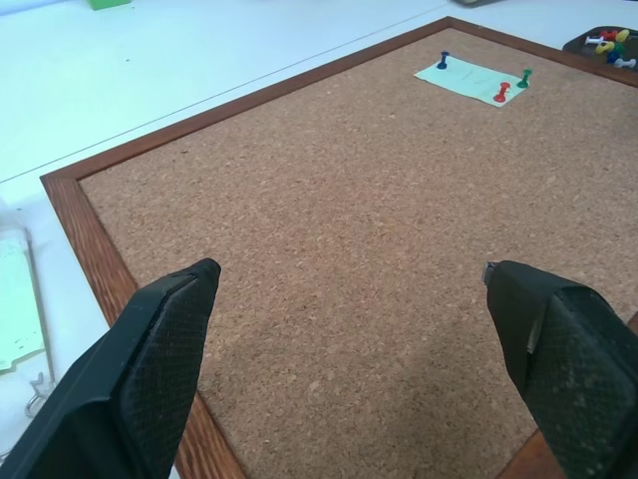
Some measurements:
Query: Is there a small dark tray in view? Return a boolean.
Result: True
